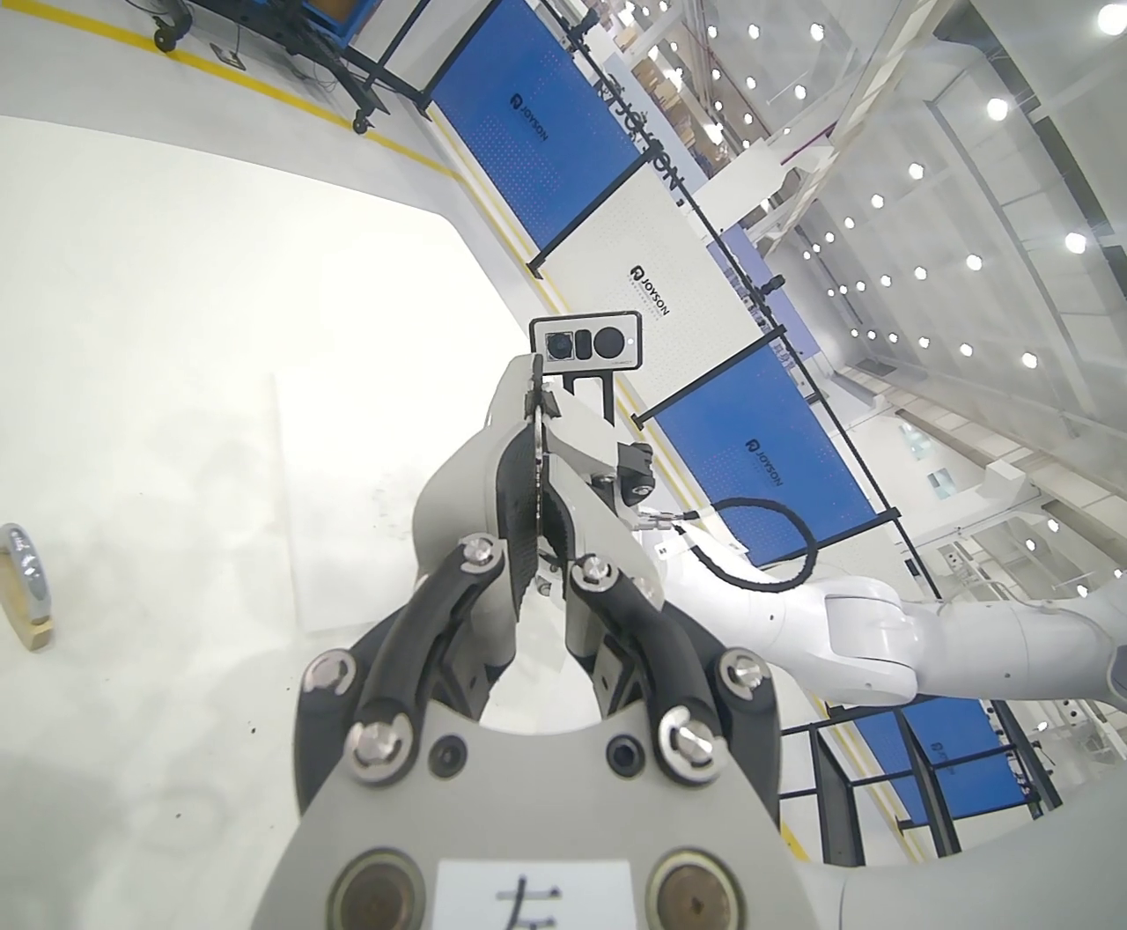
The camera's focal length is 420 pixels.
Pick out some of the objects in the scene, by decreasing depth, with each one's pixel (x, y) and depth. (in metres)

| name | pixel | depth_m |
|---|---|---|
| blue partition panel | [947, 729] | 3.338 |
| blue partition panel | [748, 431] | 3.094 |
| white partition panel | [637, 250] | 2.964 |
| blue partition panel | [541, 134] | 2.918 |
| white partition panel | [441, 25] | 2.638 |

